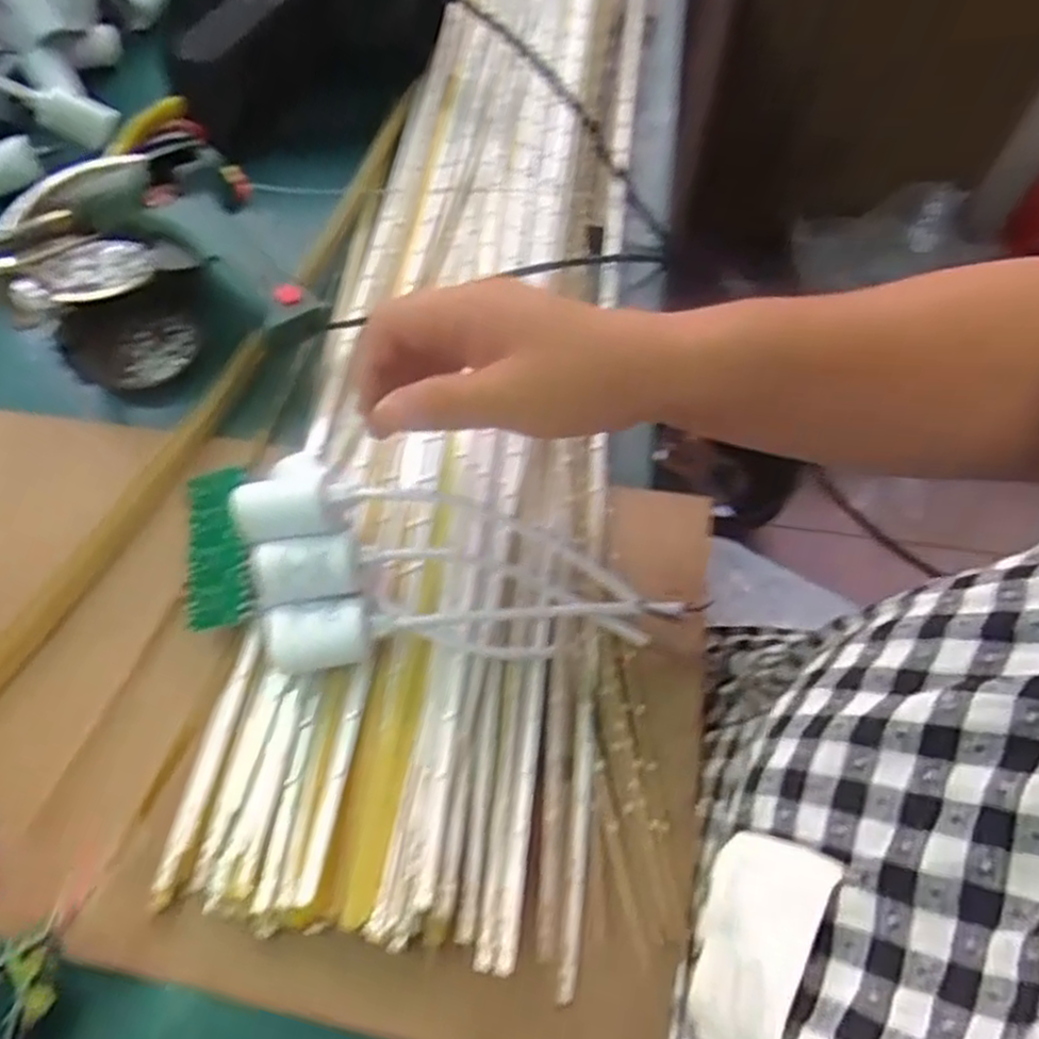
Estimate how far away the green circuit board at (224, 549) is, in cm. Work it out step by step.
Opposite edges: (213, 471), (222, 628)
Physical span ≈ 7.9 cm
Span in the image = √((222 - 213)² + (628 - 471)²) = 157 px
Focal length ≈ 800 px
Distance from the camera = focal length · physical span / span in the image = 800 · 7.9 / 157 = 40.3 cm
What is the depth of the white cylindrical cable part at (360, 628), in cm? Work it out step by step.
Opposite edges: (263, 641), (693, 609)
Physical span ≈ 19.8 cm
Span in the image = √((693 - 263)² + (641 - 609)²) = 431 px
Distance from the camera = focal length · physical span / span in the image = 800 · 19.8 / 431 = 36.8 cm
